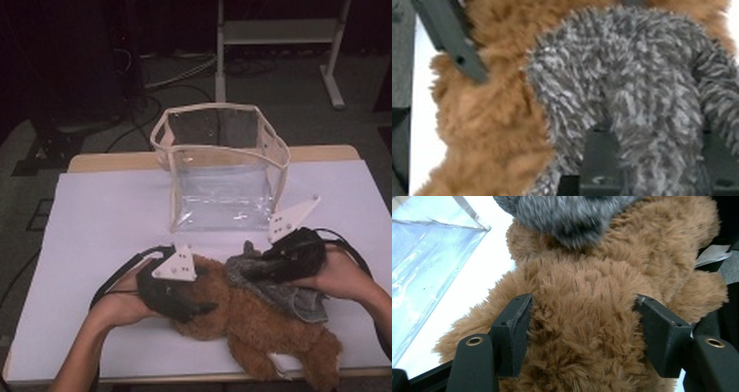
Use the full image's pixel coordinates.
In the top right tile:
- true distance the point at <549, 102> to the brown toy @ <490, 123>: 4 cm
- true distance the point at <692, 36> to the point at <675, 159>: 6 cm
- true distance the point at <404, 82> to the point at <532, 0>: 112 cm
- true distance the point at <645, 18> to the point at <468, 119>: 8 cm
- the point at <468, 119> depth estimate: 16 cm
